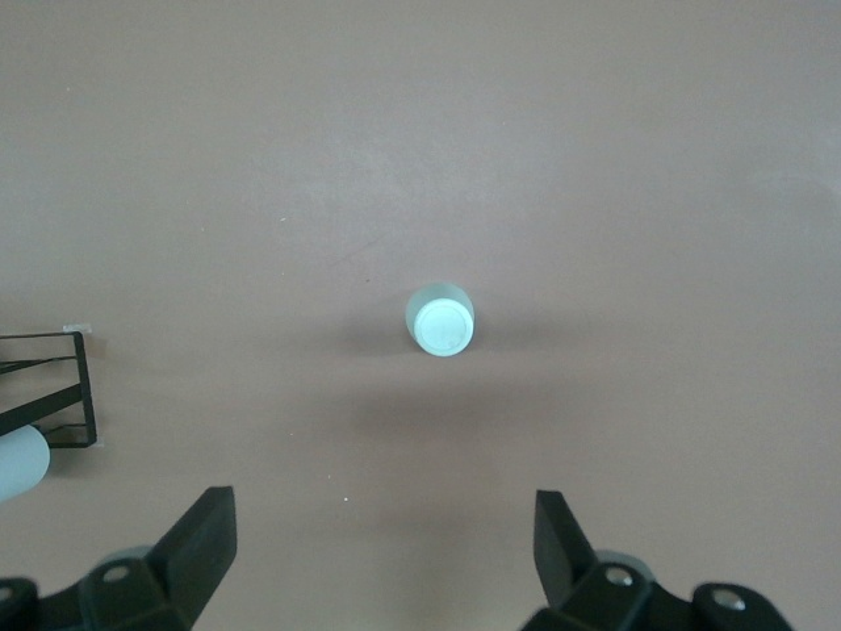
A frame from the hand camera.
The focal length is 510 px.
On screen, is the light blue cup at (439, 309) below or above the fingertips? above
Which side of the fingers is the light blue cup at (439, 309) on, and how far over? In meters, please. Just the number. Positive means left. -0.028
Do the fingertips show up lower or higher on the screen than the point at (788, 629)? higher
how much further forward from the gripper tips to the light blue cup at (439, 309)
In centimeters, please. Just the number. 31.9
